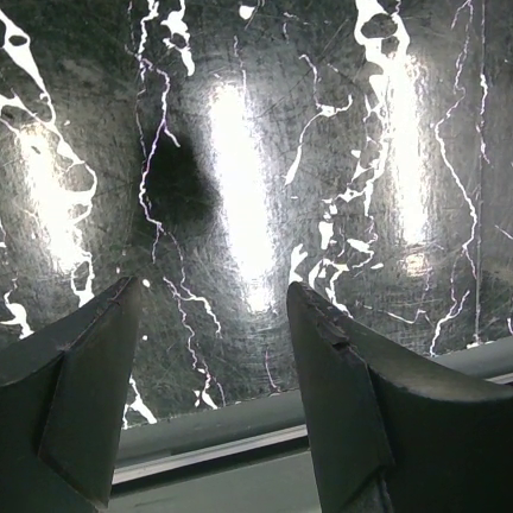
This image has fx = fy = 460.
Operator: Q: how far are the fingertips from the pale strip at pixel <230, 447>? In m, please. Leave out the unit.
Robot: 0.163
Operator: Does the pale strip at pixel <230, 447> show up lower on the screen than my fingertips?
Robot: yes
